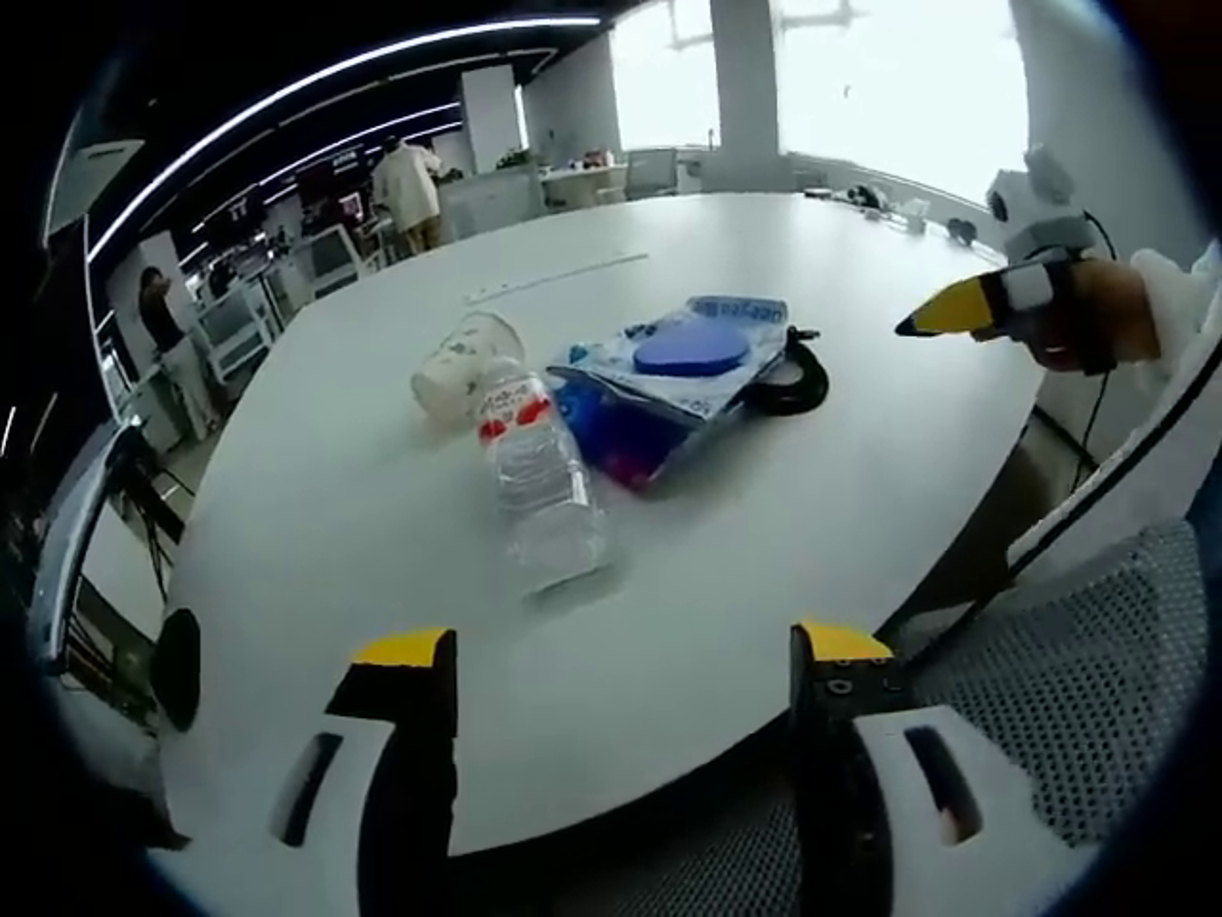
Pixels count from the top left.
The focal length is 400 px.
Locate a white table with one point. Answer: (342, 497)
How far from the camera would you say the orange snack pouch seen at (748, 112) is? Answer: Not visible.
